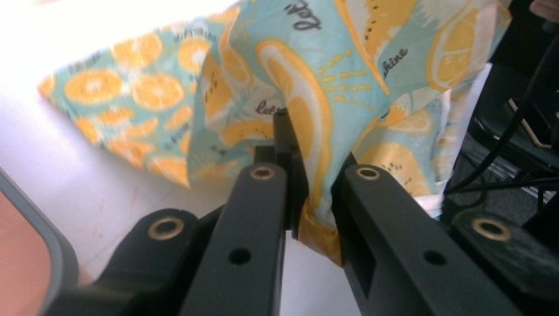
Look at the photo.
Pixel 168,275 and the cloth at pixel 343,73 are 2.9 inches apart.
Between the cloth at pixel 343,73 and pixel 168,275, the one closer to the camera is pixel 168,275.
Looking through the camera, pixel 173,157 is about 9.5 inches away.
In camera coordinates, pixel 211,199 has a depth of 9.8 inches.
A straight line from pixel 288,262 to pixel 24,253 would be 7.3 inches long.
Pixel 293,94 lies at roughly 3.7 inches from the camera.
